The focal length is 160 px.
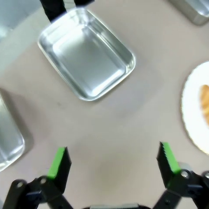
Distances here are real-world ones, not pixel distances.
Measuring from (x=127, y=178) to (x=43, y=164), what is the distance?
0.19 metres

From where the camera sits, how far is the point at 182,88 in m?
0.32

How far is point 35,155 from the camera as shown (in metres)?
0.33

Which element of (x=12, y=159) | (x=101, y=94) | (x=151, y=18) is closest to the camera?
(x=101, y=94)

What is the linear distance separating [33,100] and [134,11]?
12.79 inches

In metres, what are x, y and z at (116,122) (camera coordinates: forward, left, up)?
(0.322, -0.024, -0.036)

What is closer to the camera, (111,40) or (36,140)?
(111,40)

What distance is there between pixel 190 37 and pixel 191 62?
0.07 m

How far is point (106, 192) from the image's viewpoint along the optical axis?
1.017 feet

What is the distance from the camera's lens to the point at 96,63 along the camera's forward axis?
0.33 m

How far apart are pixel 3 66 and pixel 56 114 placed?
1.45 meters

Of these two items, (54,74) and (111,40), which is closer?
(111,40)

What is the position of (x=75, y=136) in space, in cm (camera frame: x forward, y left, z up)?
(32.4, 6.0, -6.6)

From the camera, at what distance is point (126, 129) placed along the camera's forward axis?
0.32 m

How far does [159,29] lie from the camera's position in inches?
13.16

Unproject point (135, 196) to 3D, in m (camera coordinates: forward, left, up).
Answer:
(0.306, -0.070, -0.203)

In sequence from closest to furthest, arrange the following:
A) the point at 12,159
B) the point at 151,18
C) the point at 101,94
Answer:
1. the point at 101,94
2. the point at 12,159
3. the point at 151,18

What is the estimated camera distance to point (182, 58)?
32.5 cm

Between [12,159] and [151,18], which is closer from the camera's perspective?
[12,159]

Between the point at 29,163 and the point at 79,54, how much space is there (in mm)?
274

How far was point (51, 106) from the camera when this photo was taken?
33.2cm

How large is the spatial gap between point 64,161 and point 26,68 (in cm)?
29.9

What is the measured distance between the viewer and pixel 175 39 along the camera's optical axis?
330mm
